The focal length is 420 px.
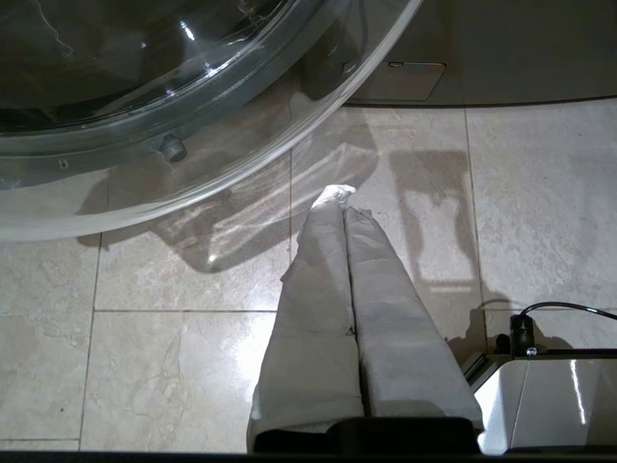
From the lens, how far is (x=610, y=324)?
2.333 ft

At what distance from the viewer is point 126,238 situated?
72.2 cm

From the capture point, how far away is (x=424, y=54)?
63.3 cm

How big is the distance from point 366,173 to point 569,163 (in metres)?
0.385

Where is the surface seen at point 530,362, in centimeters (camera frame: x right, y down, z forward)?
(24.2, 14.3, 45.0)

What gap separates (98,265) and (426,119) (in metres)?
0.653

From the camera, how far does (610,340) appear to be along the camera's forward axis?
705mm

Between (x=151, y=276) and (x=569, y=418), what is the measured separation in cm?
62.4

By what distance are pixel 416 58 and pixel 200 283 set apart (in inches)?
19.86

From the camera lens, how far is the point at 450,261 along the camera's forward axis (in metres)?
0.731

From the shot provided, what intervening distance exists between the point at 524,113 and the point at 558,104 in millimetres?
73

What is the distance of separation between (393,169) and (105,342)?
0.583 m

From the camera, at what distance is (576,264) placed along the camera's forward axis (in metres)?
0.735

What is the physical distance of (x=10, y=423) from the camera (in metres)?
0.644

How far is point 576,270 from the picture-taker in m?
0.732

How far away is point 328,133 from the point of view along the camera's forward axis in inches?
30.74

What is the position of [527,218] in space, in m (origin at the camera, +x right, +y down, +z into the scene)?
(0.397, -0.023, 0.753)

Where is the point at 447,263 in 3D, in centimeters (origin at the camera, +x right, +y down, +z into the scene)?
(24.3, 5.6, 73.0)
